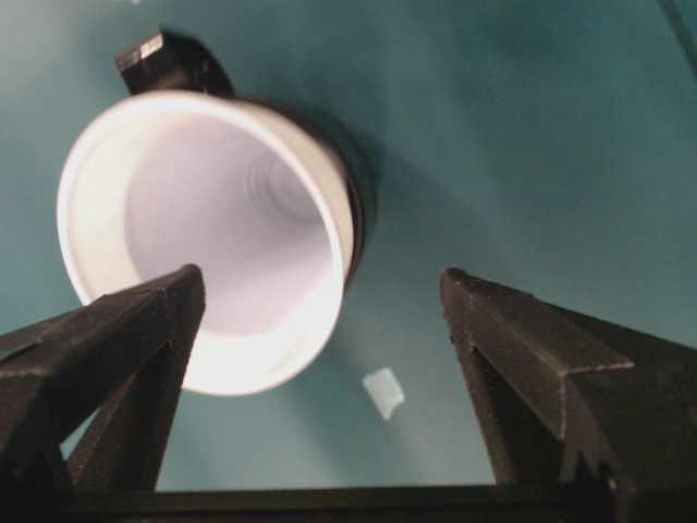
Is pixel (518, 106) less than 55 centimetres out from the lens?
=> Yes.
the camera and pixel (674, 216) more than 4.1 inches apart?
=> Yes.
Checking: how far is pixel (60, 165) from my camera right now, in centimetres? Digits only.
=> 27.2
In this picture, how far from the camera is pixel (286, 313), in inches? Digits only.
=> 8.4
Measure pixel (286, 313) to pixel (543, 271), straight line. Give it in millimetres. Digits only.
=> 103
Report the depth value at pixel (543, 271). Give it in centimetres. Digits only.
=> 25.9
